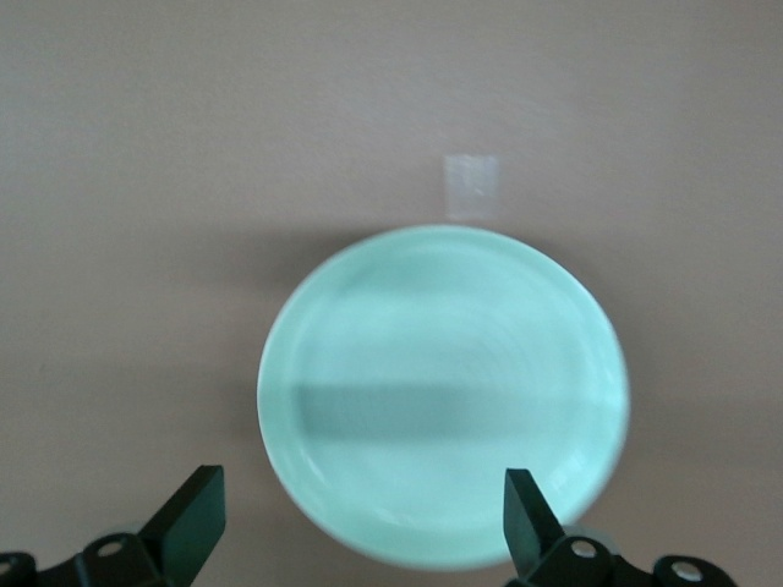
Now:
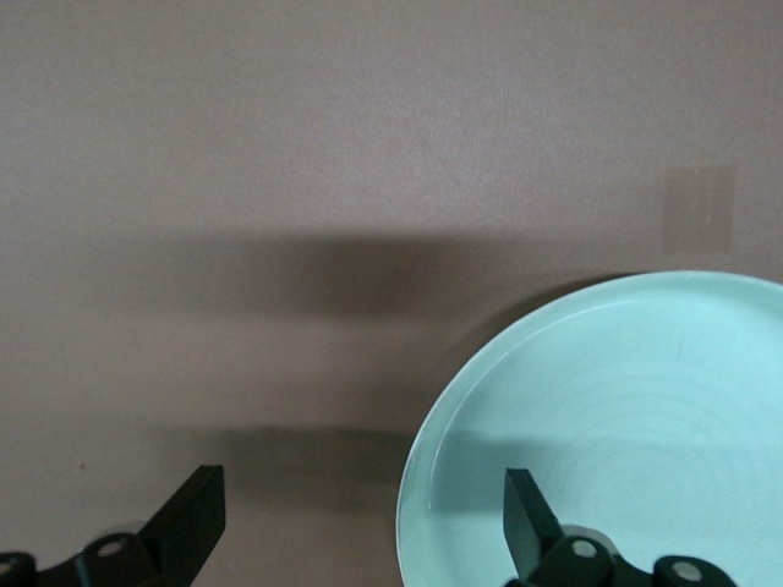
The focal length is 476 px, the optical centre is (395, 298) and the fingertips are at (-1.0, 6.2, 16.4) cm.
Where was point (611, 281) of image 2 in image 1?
[395, 231]
